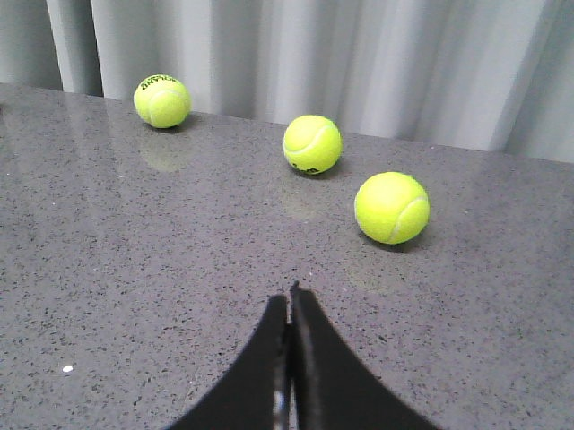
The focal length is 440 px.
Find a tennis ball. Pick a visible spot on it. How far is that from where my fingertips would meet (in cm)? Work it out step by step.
Where the fingertips would meet: pixel (295, 325), depth ≈ 11.7 cm
Tennis ball: pixel (391, 202), depth ≈ 38.4 cm
Ahead = object depth - fingertip depth = 38.4 - 11.7 = 26.7 cm
Right of the fingertips ≈ 9.0 cm
Down from the fingertips ≈ -3.4 cm
Distance = √(ahead² + right² + down²) = √(26.7² + 9.0² + (-3.4)²) = 28.4 cm
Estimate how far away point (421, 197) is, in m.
0.392
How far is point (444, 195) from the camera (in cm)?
50.3
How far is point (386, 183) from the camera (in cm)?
39.4
